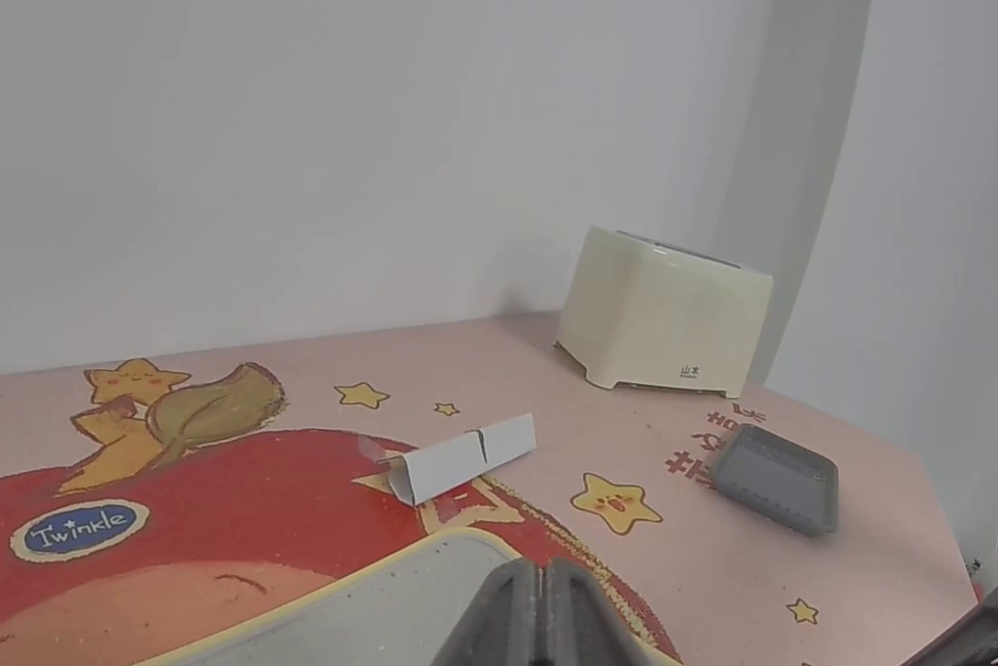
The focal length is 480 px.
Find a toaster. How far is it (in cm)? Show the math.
Position in the image: (664, 309)
Edges: (643, 386), (681, 251)
Apparent span = √((681 - 643)² + (386 - 251)²) = 140 px
Actual span ≈ 15.0 cm
Depth = focal length · actual span / apparent span = 480 · 15.0 / 140 = 51.4 cm
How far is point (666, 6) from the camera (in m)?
0.715
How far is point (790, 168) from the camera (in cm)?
85.2
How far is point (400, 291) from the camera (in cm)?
50.1
